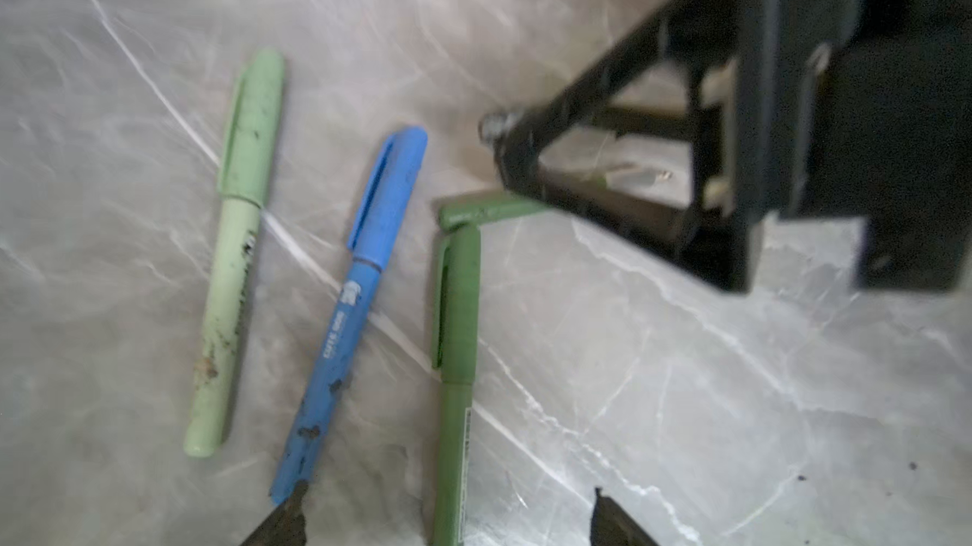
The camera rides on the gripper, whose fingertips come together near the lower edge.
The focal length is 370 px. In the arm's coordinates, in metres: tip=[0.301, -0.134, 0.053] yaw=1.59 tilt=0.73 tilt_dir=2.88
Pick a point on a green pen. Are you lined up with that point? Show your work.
Green pen: at (258, 91)
Going straight down, the gripper lands at: (414, 488)
Offset right in the picture ≈ -0.063 m
Offset up in the picture ≈ 0.133 m
Picture right, in the arm's axes = (cos(yaw), sin(yaw)) = (cos(1.59), sin(1.59)) = (-0.019, 1.000)
Picture up, in the arm's axes = (-sin(yaw), cos(yaw)) = (-1.000, -0.019)
Move = offset right × picture right + offset up × picture up = -0.063 × (-0.019, 1.000) + 0.133 × (-1.000, -0.019) = (-0.132, -0.066) m
Target = tip + move = (0.301, -0.134) + (-0.132, -0.066) = (0.169, -0.200) m
Distance to move = √((-0.132)² + (-0.066)²) = 0.148 m
Lined up (within 0.02 m)? 0.148 ≥ 0.02, so no
